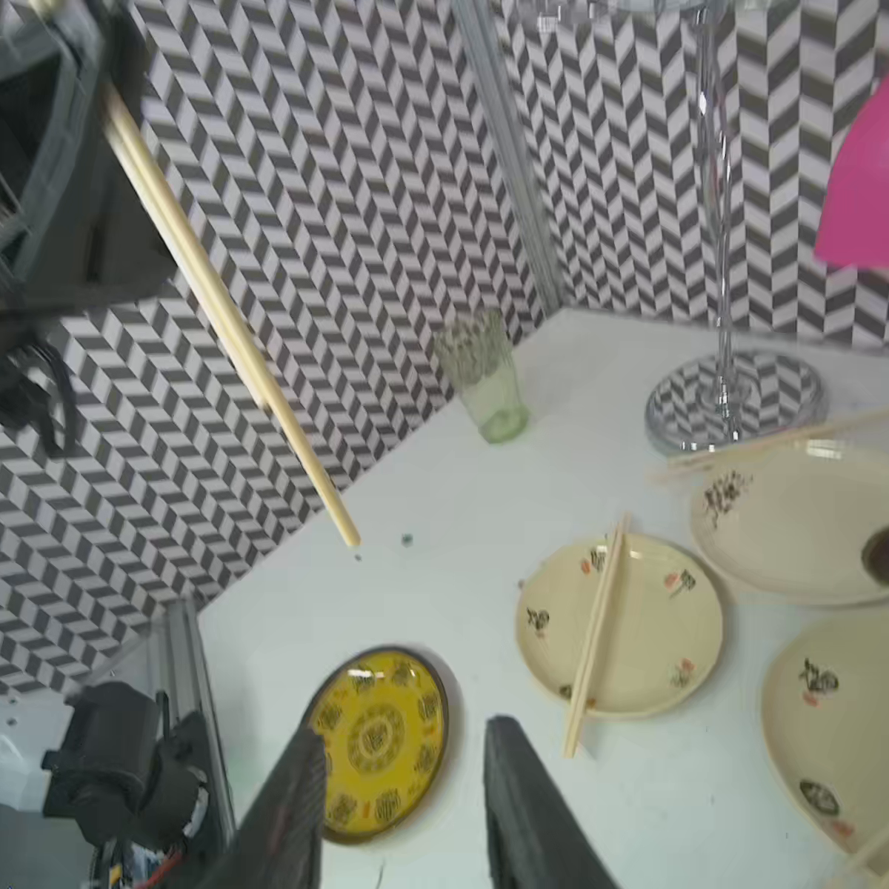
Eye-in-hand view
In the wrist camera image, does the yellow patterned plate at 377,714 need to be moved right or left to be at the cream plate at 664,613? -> Right.
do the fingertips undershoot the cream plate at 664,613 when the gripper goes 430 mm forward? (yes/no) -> No.
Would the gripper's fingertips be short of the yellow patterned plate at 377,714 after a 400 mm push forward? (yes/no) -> No.
